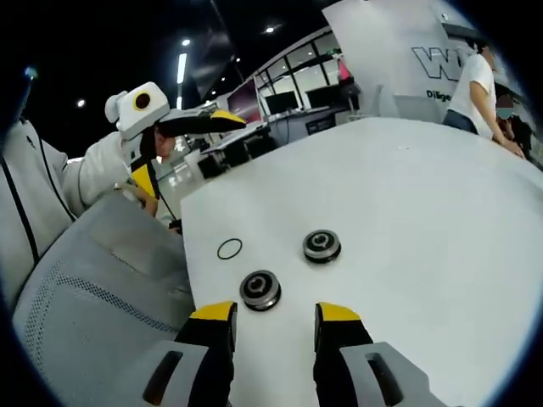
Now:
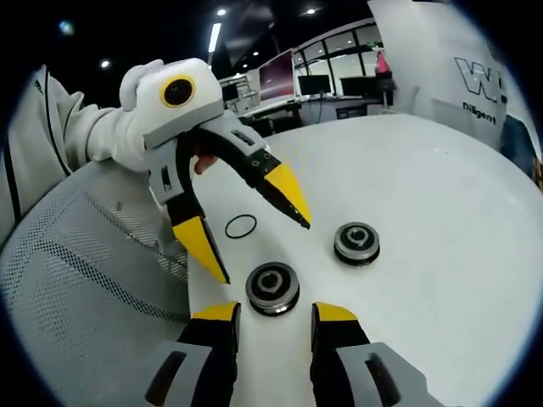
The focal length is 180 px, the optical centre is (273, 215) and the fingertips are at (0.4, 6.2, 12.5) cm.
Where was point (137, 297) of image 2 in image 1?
[150, 317]
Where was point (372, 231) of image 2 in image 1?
[332, 234]
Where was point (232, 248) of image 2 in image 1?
[224, 266]
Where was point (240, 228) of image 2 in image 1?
[229, 250]
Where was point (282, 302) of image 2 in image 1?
[268, 297]
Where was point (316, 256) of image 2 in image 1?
[290, 261]
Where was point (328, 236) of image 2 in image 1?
[299, 244]
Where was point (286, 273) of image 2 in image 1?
[268, 277]
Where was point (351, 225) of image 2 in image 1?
[315, 233]
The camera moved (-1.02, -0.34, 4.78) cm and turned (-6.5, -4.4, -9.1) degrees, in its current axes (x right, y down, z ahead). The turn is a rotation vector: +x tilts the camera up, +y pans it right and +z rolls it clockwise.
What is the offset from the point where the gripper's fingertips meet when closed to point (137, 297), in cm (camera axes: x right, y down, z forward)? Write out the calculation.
Match in image 1: (150, 317)
Lens distortion: too large to triangulate
Depth by eye ≈ 14.1 cm
Right of the camera ≈ -15.2 cm
Down from the camera ≈ 9.1 cm
Offset = (right, down, depth) - fingertips = (-15.2, 9.1, 14.1) - (0.4, 6.2, 12.5) = (-15.6, 2.9, 1.6) cm
Between the fingers? no
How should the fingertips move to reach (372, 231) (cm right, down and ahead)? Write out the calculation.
Match in image 1: (332, 234)
Lens distortion: too large to triangulate
Depth by eye ≈ 14.3 cm
Right of the camera ≈ 8.9 cm
Down from the camera ≈ 1.5 cm
Offset = (right, down, depth) - fingertips = (8.9, 1.5, 14.3) - (0.4, 6.2, 12.5) = (8.5, -4.7, 1.8) cm
Between the fingers? no
